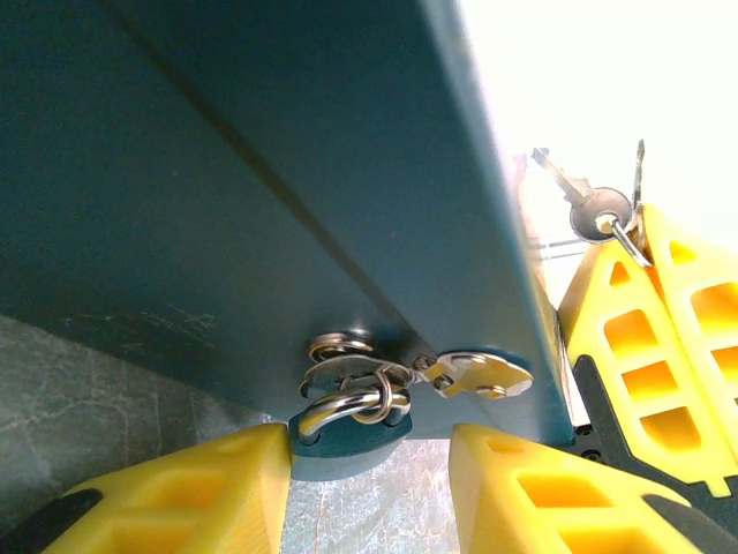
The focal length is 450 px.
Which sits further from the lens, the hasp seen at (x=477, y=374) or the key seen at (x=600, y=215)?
My answer is the key.
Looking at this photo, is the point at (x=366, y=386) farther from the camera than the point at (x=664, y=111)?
no
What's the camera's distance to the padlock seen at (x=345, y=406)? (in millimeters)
Estimated at 78 mm.
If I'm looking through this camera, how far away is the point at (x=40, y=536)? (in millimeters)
I'd say 55 mm.
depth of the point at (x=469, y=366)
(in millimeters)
It's about 79 mm away.
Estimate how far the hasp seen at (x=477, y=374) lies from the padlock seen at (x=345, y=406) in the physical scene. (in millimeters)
About 25 mm.
